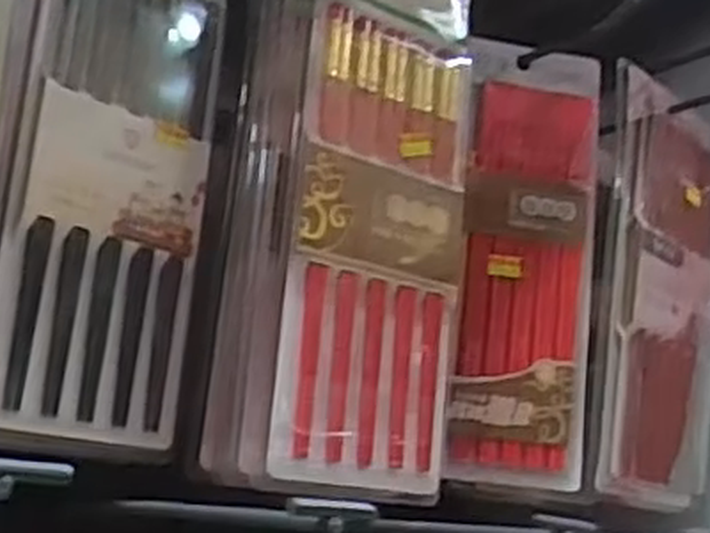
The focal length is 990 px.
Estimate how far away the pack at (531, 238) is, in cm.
62.4
